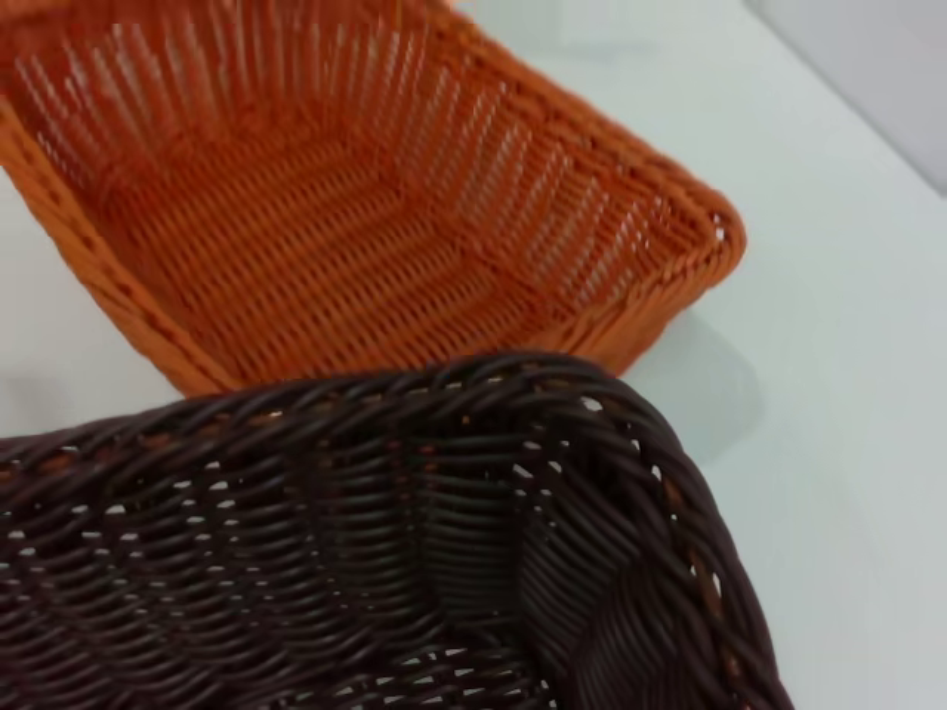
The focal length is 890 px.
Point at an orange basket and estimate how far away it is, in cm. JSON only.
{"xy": [290, 188], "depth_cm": 44.5}
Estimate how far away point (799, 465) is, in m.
0.385
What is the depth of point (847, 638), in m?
0.337
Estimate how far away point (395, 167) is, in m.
0.457
